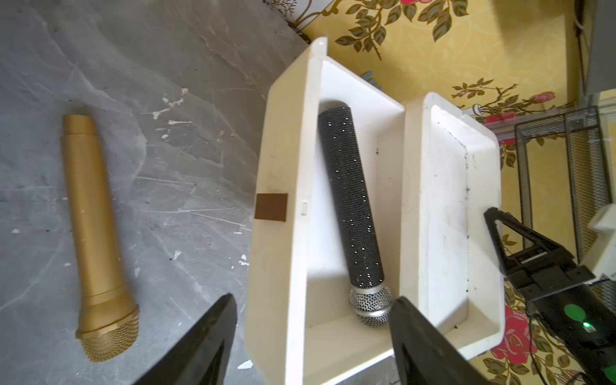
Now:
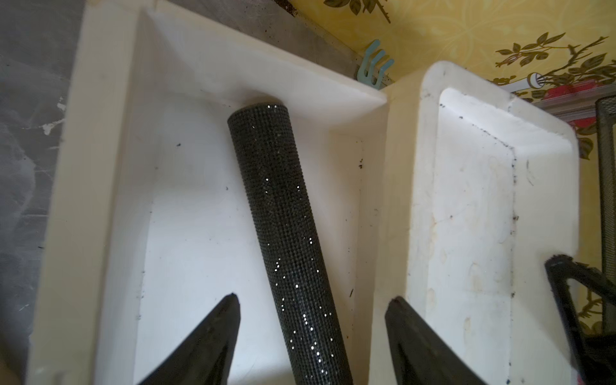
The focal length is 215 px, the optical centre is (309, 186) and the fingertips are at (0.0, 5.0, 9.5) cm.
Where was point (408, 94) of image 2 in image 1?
[416, 106]
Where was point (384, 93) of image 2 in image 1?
[402, 105]
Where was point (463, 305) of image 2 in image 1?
[441, 230]
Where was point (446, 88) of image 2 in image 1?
[433, 105]
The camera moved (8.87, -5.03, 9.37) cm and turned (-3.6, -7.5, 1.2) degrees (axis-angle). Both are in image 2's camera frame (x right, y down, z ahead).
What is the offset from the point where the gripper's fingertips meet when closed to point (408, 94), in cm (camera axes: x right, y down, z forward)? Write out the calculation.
Match in image 1: (416, 106)
Lens distortion: small
Without the rotation = (416, 106) rotated by (3.6, 7.5, -1.2) degrees = (455, 80)
Disparity in x = 455 - 408 = 47 px
Pixels from centre = 455 - 309 = 146 px
Depth = (focal length * move right - pixels from centre * move ahead) / disparity = (215 * 8.87 - 146 * 9.37) / 47 = (1907.05 - 1368.02) / 47 = 539.03 / 47 = 11.5 cm
Right of the camera ≈ 5.3 cm
Down from the camera ≈ -4.6 cm
From the fingertips = (right, down, depth) - fingertips = (5.3, -4.6, 11.5) - (0.0, 5.0, 9.5) = (5.3, -9.6, 2.0) cm
Between the fingers? no
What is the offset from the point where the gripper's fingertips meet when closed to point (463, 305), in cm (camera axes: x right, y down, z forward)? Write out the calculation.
Match in image 1: (441, 230)
Lens distortion: small
Without the rotation = (441, 230) rotated by (3.6, 7.5, -1.2) degrees = (482, 216)
Disparity in y = 216 - 305 = -89 px
Pixels from centre = 216 - 186 = 30 px
Depth = (focal length * move down - pixels from centre * move ahead) / disparity = (215 * (-5.03) - 30 * 9.37) / (-89) = (-1081.45 - 281.1) / (-89) = -1362.55 / (-89) = 15.3 cm
Right of the camera ≈ 11.0 cm
Down from the camera ≈ 7.9 cm
From the fingertips = (right, down, depth) - fingertips = (11.0, 7.9, 15.3) - (0.0, 5.0, 9.5) = (11.0, 2.9, 5.8) cm
Between the fingers? no
